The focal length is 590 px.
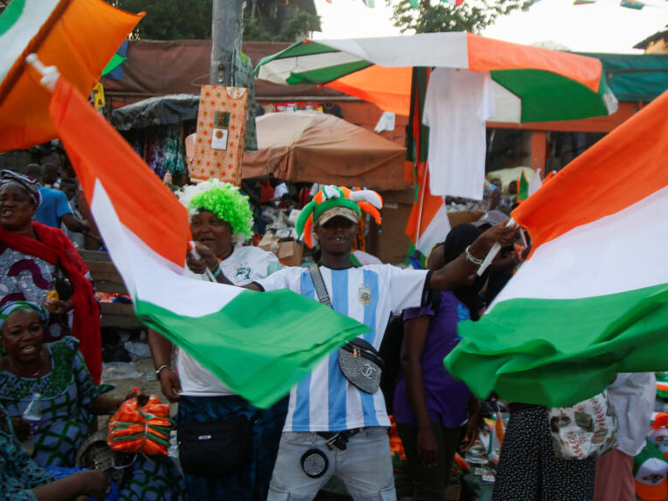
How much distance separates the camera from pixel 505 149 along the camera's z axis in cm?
1531

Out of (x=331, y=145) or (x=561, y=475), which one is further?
(x=331, y=145)

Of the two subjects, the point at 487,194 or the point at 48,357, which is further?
the point at 487,194

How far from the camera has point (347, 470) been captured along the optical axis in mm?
2681

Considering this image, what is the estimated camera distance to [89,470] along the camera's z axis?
288 centimetres

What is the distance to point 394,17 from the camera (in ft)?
55.4

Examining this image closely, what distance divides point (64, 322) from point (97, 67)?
1.82 meters

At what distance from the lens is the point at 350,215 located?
2.96m

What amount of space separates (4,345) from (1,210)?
946 millimetres

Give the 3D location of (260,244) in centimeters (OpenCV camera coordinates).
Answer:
(-93, -7, 761)

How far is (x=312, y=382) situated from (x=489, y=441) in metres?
2.75

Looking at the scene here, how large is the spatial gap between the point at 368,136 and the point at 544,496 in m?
5.91

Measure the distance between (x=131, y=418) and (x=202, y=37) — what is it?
686 inches

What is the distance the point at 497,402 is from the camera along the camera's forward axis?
201 inches

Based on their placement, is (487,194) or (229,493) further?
(487,194)

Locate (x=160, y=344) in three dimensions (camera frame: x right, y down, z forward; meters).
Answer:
(-0.88, 0.48, 3.07)

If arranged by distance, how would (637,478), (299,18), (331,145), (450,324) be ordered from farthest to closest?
(299,18) → (331,145) → (637,478) → (450,324)

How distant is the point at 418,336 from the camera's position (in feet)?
10.1

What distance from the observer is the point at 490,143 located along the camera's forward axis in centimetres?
1370

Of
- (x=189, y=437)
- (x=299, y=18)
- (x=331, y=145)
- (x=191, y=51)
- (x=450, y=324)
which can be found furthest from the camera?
(x=299, y=18)

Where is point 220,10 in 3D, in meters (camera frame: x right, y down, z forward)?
(-0.90, -1.91, 4.76)

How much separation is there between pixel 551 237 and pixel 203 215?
79.3 inches

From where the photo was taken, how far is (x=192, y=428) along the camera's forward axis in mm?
2729
